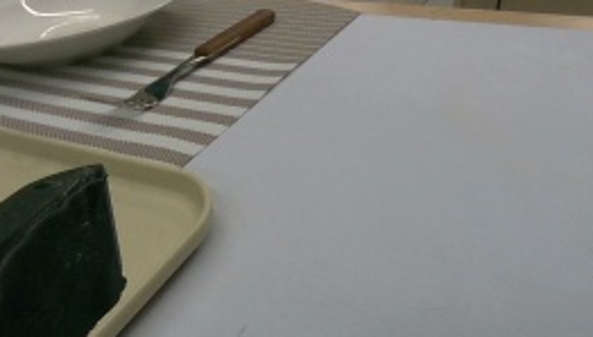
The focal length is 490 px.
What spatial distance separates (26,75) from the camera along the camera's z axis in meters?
0.388

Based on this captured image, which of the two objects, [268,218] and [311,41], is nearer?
[268,218]

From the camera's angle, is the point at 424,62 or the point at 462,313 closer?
the point at 462,313

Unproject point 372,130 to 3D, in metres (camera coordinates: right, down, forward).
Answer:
(0.043, -0.021, 0.275)

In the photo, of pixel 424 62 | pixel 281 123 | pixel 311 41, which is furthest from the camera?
pixel 311 41

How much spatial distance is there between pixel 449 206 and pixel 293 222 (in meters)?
0.069

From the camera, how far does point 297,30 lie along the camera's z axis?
424 mm

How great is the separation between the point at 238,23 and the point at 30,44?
6.10 inches

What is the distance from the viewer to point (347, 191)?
0.231 m

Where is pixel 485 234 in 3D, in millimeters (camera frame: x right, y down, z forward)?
(78, 27, 197)

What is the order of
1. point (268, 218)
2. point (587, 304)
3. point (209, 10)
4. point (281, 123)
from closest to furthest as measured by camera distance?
1. point (587, 304)
2. point (268, 218)
3. point (281, 123)
4. point (209, 10)

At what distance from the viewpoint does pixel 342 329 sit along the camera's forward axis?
0.545ft

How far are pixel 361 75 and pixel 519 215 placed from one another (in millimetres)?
166

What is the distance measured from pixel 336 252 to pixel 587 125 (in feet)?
0.535

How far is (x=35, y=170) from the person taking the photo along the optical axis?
266 mm

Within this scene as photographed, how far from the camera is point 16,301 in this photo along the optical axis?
6.4 centimetres

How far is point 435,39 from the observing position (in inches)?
14.98

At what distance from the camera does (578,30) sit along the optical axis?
0.369 meters

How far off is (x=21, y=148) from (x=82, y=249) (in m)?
0.233

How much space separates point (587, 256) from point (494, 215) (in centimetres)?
3.9

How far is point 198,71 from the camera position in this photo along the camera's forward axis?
0.366 meters

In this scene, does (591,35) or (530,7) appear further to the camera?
(530,7)

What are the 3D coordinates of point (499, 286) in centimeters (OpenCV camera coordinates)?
(7.4, 4.3, 17.3)
